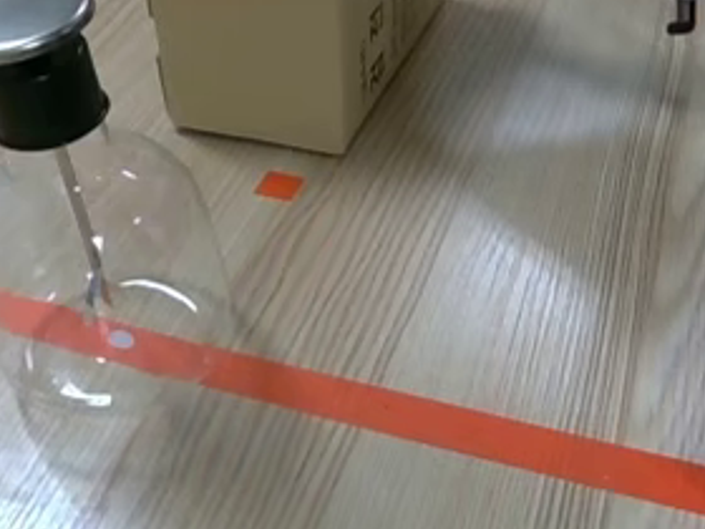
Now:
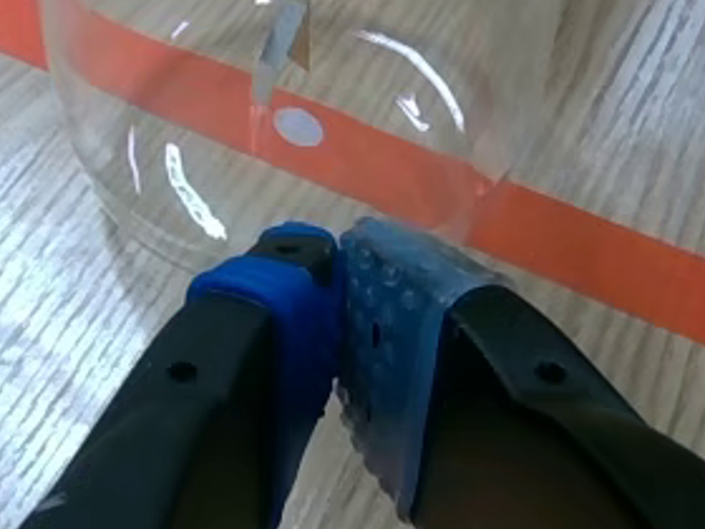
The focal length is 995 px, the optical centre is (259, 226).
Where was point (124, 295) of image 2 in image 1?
[27, 435]
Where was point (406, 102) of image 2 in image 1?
[179, 317]
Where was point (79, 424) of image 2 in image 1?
[4, 499]
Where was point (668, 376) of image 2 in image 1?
[306, 437]
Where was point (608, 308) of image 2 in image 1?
[279, 407]
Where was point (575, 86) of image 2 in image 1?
[272, 297]
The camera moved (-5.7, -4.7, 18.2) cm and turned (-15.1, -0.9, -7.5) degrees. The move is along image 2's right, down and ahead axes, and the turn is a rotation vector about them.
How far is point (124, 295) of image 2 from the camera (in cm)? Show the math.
In image 1: (27, 435)
Lens distortion: small
Without the rotation = (27, 435) rotated by (15.1, 0.9, 7.5) degrees = (39, 140)
Parallax in y = 140 - 295 = -155 px
Pixels from centre = 140 - 226 = -86 px
Depth = (focal length × move down - pixels from centre × move ahead) / parallax = (995 × (-4.7) - (-86) × 18.2) / (-155) = (-4676.5 - (-1565.2)) / (-155) = -3111.3 / (-155) = 20.1 cm
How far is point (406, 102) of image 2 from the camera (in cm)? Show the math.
In image 1: (179, 317)
Lens distortion: small
Without the rotation = (179, 317) rotated by (15.1, 0.9, 7.5) degrees = (200, 43)
Parallax in x = 200 - 406 = -206 px
Pixels from centre = 200 - 259 = -59 px
Depth = (focal length × move right - pixels from centre × move ahead) / parallax = (995 × (-5.7) - (-59) × 18.2) / (-206) = (-5671.5 - (-1073.8)) / (-206) = -4597.7 / (-206) = 22.3 cm
